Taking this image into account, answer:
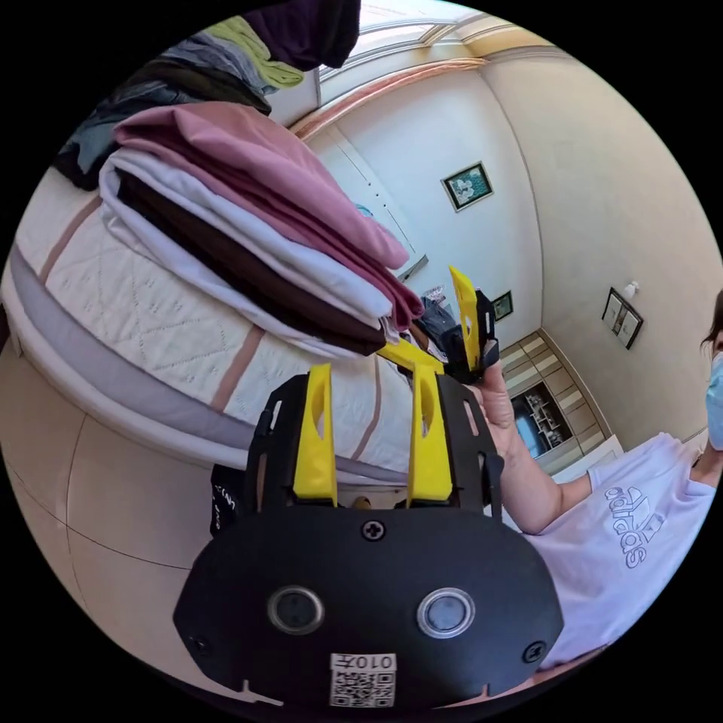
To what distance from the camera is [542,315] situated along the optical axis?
3.51m

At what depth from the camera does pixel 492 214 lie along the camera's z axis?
200.5 centimetres

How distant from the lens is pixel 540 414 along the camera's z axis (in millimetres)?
3451

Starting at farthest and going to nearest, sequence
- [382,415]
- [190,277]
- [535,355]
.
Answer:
[535,355]
[382,415]
[190,277]

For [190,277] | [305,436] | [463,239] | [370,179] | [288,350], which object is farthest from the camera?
[463,239]

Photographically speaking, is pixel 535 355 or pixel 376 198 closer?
pixel 376 198

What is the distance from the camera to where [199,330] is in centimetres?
13.7

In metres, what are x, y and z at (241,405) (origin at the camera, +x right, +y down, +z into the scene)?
(-0.107, 0.032, 0.166)

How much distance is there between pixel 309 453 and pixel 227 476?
0.32 metres

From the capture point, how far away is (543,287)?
293.7 cm

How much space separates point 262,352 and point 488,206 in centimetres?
316.4

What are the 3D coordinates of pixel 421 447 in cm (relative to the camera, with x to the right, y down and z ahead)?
(2.1, 2.9, 7.3)

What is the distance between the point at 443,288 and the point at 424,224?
0.95m

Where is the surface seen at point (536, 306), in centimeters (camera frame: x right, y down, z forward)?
(351.1, -125.6, 333.6)

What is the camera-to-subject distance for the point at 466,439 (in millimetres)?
76

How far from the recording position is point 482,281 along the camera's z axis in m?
2.80

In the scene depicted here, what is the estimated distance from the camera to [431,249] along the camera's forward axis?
2372mm

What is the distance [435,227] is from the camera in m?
2.15

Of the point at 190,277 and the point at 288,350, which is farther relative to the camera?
the point at 288,350

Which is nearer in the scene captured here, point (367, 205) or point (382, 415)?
point (382, 415)

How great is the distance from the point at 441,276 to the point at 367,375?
2.90 meters

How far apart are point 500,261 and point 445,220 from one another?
117.5cm

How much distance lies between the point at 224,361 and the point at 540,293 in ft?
15.75
